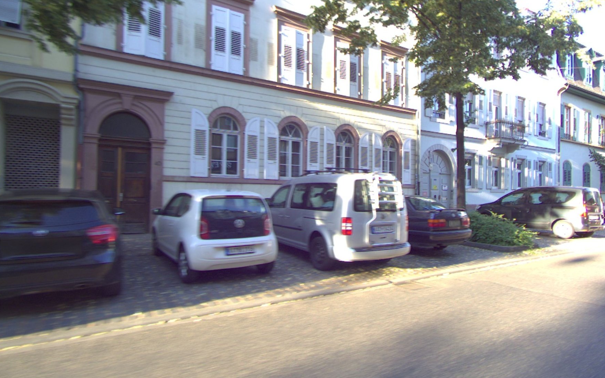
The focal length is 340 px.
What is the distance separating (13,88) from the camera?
8.66m

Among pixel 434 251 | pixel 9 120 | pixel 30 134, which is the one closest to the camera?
pixel 434 251

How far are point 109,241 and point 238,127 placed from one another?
8.21 metres

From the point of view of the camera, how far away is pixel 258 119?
12445mm

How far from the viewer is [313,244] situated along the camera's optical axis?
6.73m

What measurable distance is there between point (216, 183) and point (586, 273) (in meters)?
10.0

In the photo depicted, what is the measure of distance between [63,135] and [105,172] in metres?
1.41

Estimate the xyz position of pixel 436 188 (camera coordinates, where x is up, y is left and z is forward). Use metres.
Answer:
(0.03, -7.12, 18.04)

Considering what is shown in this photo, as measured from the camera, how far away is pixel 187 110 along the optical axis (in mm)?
11203

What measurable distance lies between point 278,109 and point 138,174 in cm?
542

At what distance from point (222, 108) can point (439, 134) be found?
11.5m

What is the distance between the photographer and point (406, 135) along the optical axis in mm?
16494

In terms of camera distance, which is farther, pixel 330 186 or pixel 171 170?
pixel 171 170

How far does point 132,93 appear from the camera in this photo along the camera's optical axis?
10.3 meters

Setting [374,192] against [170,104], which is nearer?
[374,192]

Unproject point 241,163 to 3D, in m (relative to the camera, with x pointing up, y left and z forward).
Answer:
(0.88, 2.19, 12.16)

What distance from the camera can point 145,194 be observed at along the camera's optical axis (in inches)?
426

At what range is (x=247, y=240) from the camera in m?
5.60

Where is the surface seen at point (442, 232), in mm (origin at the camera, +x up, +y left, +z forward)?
(-972, -3240, 7836)

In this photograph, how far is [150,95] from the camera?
10566 mm

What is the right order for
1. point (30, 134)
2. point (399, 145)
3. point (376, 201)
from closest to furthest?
1. point (376, 201)
2. point (30, 134)
3. point (399, 145)

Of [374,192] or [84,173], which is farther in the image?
[84,173]

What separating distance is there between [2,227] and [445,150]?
18.0 m
